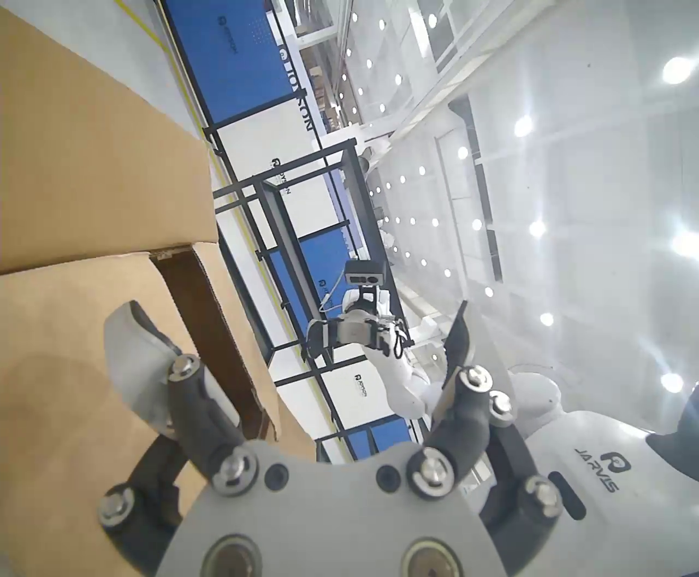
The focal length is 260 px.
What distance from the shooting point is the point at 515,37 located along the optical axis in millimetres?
3171

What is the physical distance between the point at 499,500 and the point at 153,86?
2.766 metres

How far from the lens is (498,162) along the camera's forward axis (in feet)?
13.388

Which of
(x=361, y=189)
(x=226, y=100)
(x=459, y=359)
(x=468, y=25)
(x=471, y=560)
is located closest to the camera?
(x=471, y=560)

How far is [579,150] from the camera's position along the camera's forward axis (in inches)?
122.67

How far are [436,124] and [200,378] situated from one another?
572.8 cm

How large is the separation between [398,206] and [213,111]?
4.483m

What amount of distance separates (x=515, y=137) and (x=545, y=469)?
4867 mm

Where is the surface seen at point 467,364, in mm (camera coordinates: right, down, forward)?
(47, 25, 91)

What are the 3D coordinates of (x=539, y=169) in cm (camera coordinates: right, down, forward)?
(297.0, -179.4, 361.5)

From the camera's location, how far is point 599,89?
105.63 inches

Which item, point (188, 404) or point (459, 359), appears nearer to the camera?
point (188, 404)

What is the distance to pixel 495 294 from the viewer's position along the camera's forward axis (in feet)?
16.370

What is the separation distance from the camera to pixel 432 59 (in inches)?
147.46

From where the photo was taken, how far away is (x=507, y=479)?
71 millimetres

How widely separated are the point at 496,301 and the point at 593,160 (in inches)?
107.24

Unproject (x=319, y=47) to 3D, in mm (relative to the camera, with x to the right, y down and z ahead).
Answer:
(-266, -4561, 4619)

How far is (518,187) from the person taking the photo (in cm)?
395.9

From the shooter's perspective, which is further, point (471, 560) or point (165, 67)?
point (165, 67)

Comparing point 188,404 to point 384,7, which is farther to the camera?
point 384,7

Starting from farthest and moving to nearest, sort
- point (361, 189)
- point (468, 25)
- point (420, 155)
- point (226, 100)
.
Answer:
point (420, 155)
point (468, 25)
point (226, 100)
point (361, 189)

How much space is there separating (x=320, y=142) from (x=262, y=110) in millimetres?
647

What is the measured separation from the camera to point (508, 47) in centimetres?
328.9
